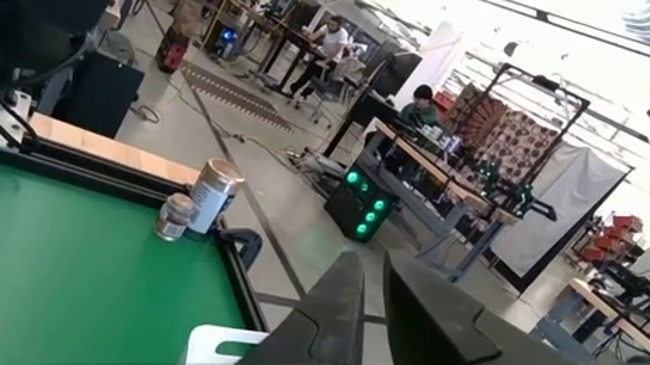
Which is further off, pixel (x=323, y=174) or pixel (x=313, y=267)? Reply in plain English. Pixel (x=323, y=174) is more distant.
Any idea how far pixel (x=221, y=324) is from pixel (x=289, y=281)? Report lengths in meters. Reply in plain English. Looks like 2.09 metres.
Pixel (x=237, y=139) — depth? Report lengths in meters. Reply in plain English. Roughly 4.32 metres.
Which lies at the greater depth: pixel (x=75, y=105) or pixel (x=289, y=281)? Reply in plain English. The more distant is pixel (x=289, y=281).
What's the camera's distance to pixel (x=221, y=324)? Report lengths in meters. Reply in plain English. Somewhere near 0.54 metres.
Distance from camera to pixel (x=399, y=221): does it exceed 8 metres? no
How far is pixel (x=75, y=105) to pixel (x=399, y=221)? Report lengths in meters. Reply in plain English. Roughly 2.78 metres.
